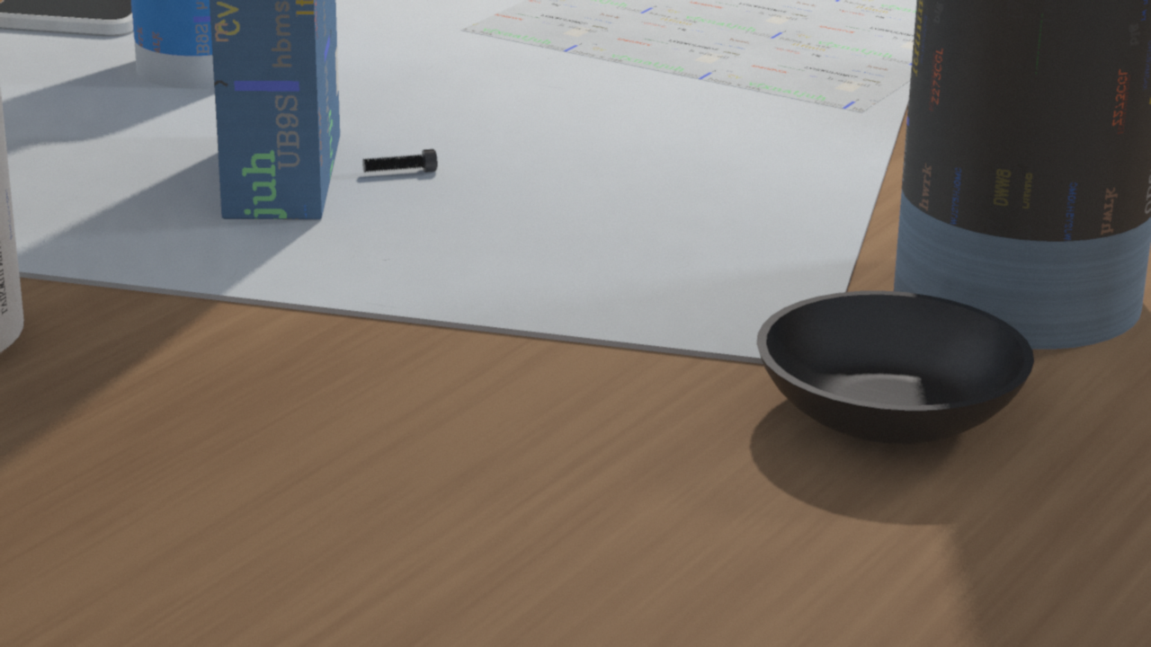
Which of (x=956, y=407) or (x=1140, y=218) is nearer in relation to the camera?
(x=956, y=407)

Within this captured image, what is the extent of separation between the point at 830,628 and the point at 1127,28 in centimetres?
23.9

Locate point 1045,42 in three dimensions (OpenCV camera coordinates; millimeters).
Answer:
(151, -90, 727)

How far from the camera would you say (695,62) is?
40.91 inches

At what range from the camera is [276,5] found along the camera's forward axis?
825 mm

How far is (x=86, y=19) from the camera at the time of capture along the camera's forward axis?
1.06 metres

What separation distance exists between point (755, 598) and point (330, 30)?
1.187 ft

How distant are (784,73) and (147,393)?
40.0 cm

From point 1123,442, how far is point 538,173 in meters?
0.29

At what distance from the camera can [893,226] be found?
2.855 feet

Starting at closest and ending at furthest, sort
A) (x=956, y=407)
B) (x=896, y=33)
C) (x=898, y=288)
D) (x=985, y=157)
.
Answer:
(x=956, y=407) < (x=985, y=157) < (x=898, y=288) < (x=896, y=33)

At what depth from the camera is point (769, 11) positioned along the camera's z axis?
1.11 meters

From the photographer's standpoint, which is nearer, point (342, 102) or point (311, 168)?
point (311, 168)

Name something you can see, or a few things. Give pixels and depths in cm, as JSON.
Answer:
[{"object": "bolt", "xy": [403, 162], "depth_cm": 90.3}]

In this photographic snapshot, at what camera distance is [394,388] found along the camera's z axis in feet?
2.42

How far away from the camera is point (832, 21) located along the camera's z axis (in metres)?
1.10

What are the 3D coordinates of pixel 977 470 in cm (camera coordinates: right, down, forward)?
(12.4, 4.5, 69.3)

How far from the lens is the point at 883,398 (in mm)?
728
